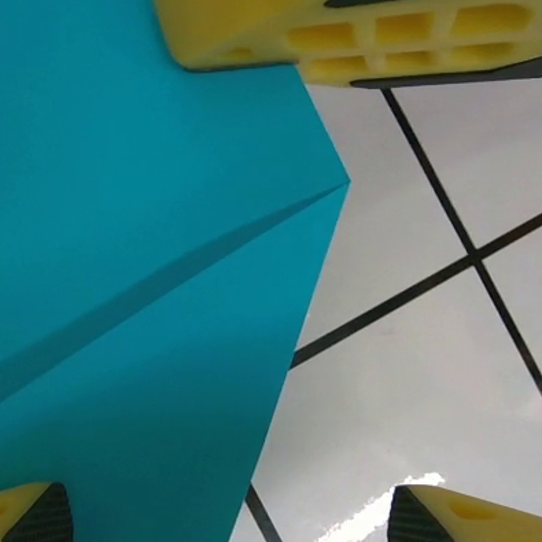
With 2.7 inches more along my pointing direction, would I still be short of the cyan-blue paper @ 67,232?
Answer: no
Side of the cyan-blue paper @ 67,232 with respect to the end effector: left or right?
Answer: left
